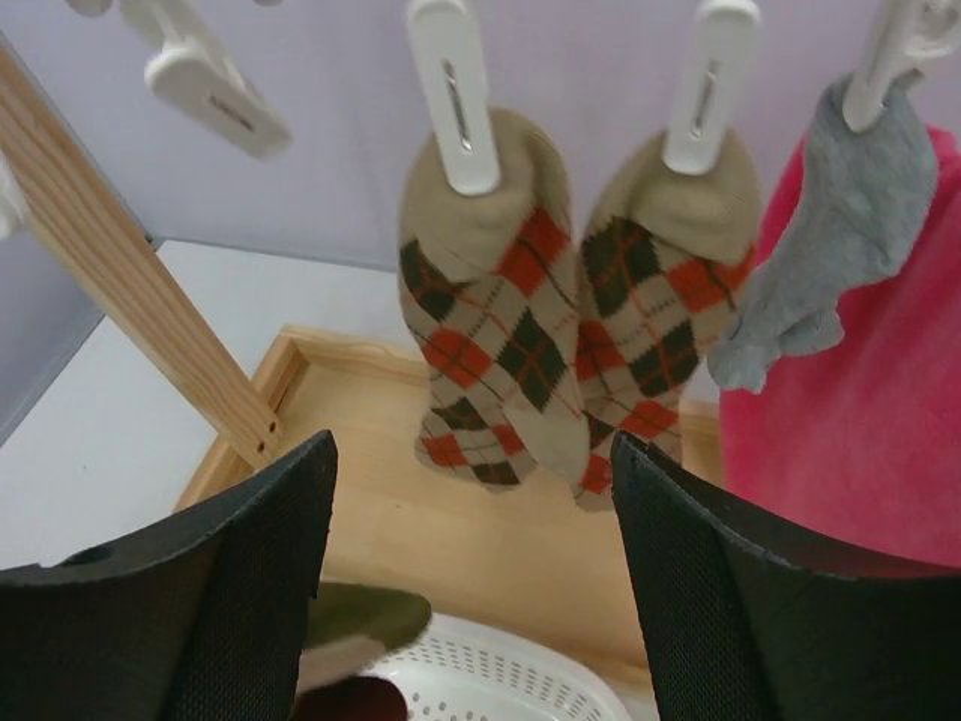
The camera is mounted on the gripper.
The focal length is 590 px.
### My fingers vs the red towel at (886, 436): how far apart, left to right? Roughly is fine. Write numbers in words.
Right: twenty centimetres.

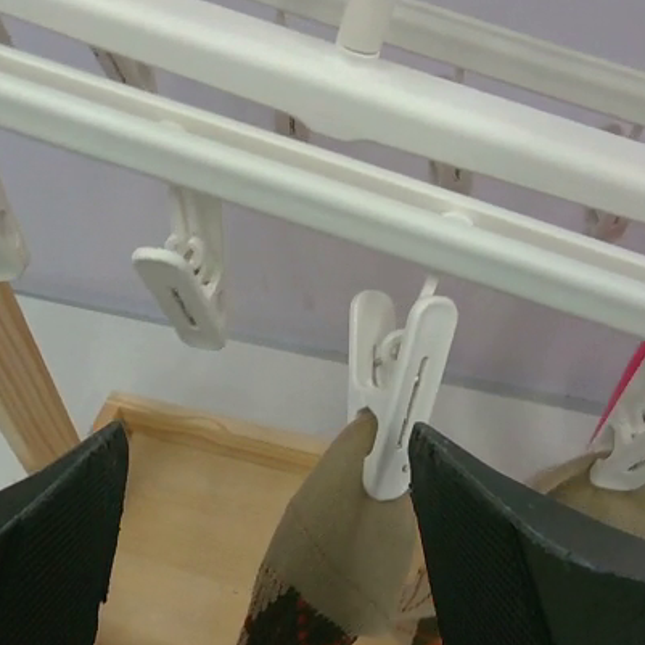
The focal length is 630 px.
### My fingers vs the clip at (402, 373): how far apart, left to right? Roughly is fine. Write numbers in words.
Right: three centimetres.

